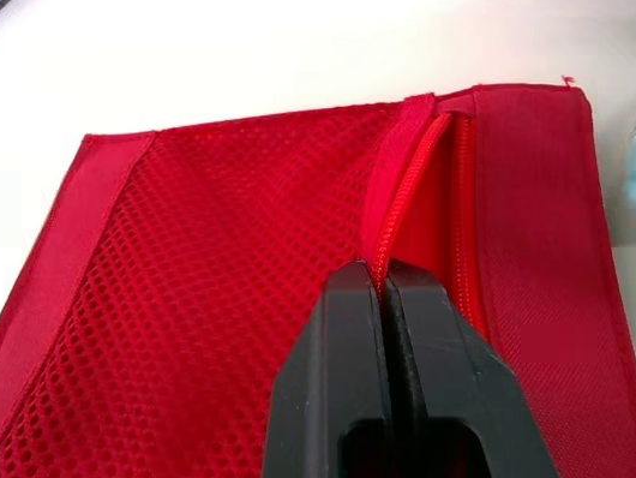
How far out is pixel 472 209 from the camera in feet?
0.37

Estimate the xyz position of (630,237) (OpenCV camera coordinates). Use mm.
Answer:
(79, 0, 114)

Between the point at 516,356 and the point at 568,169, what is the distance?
0.175 feet

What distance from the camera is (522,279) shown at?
0.343 ft

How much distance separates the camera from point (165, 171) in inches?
6.31

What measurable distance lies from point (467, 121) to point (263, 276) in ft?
0.23

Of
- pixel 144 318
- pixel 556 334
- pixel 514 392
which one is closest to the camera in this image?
pixel 514 392

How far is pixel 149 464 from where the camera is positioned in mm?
108

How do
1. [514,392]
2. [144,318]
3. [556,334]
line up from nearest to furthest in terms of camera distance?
[514,392] < [556,334] < [144,318]

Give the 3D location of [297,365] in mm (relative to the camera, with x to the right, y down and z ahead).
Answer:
(-3, 18, 65)

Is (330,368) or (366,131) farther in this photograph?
(366,131)

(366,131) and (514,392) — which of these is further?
(366,131)

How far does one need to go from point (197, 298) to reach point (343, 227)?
4.5cm

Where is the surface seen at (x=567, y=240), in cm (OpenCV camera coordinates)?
(5.9, 0.1, 10.9)

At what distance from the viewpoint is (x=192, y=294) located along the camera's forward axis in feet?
0.43

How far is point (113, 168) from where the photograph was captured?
0.17m

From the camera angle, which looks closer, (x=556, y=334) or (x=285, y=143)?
(x=556, y=334)

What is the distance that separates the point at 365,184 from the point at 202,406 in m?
0.07

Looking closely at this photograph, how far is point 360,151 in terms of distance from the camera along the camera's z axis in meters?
0.14

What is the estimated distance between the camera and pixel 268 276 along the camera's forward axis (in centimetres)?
12.6

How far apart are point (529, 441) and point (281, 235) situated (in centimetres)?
8.8

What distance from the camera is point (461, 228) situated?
11.1 centimetres

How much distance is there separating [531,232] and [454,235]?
1.9cm
